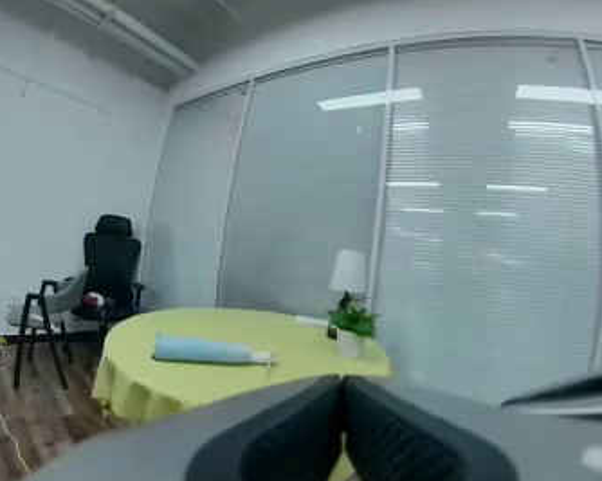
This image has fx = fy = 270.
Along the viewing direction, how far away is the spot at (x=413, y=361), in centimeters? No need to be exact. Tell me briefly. The spot at (x=413, y=361) is at a depth of 117 centimeters.
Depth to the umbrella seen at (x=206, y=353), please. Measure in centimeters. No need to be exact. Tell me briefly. From the viewpoint of this photo, the umbrella seen at (x=206, y=353) is 70 centimeters away.
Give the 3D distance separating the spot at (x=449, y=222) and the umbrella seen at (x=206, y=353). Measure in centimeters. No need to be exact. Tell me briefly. The estimated distance from the umbrella seen at (x=206, y=353) to the spot at (x=449, y=222) is 114 centimeters.
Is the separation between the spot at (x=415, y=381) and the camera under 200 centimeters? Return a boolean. true
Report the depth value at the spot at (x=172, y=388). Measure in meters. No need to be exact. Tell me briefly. From the lens, the spot at (x=172, y=388) is about 0.54 meters away.
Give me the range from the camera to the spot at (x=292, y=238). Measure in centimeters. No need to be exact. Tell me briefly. From where the picture was taken, the spot at (x=292, y=238) is about 161 centimeters away.
